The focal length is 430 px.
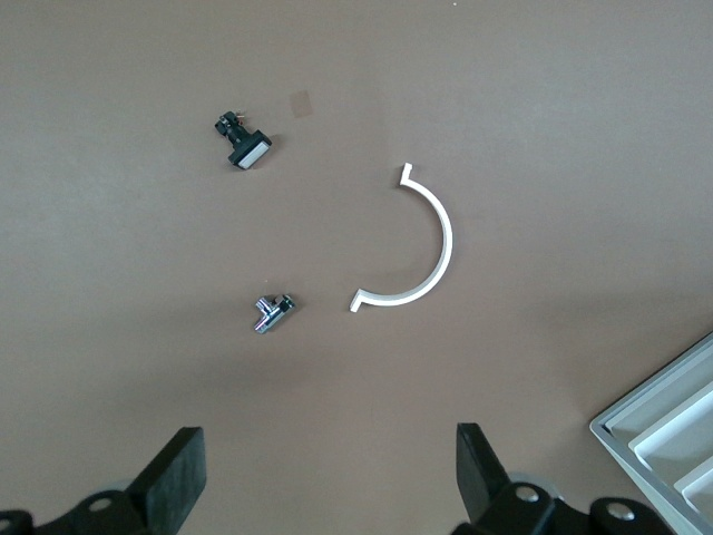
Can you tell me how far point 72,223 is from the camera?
547 millimetres

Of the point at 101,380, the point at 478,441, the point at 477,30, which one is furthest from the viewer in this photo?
the point at 101,380

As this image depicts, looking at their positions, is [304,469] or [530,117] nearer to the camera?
[530,117]

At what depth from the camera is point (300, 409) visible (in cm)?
58.6

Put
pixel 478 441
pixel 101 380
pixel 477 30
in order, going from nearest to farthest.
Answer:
pixel 478 441, pixel 477 30, pixel 101 380

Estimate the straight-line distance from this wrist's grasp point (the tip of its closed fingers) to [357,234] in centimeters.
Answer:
39.8

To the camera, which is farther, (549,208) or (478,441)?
(549,208)

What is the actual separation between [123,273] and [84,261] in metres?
0.052

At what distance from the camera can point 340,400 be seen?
583 millimetres

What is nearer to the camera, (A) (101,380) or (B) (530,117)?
(B) (530,117)

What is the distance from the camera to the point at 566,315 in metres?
0.563

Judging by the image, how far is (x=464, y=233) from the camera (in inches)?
21.51

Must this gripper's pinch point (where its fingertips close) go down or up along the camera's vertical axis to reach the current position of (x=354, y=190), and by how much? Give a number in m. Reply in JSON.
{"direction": "up", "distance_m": 0.165}

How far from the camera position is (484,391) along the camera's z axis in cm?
58.1

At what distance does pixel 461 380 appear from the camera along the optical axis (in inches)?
22.75

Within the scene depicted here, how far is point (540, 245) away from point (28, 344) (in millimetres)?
687

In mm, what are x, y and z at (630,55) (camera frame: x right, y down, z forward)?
(323, -260, 512)

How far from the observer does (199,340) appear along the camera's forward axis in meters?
0.570

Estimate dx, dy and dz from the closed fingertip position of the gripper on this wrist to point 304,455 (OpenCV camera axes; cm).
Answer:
(-6.6, 19.1, 43.2)

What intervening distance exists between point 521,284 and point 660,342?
0.672 feet

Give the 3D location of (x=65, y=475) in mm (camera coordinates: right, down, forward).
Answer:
(-414, 285, 601)

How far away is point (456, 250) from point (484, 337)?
0.122m

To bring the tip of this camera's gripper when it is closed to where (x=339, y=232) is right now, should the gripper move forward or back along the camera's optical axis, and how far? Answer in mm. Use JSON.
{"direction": "forward", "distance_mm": 383}

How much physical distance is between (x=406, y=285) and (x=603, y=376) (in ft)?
0.968

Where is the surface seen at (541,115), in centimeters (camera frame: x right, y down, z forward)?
(22.2, -19.1, 52.3)

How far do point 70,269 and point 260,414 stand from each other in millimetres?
312

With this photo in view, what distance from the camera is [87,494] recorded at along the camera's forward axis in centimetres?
60.5
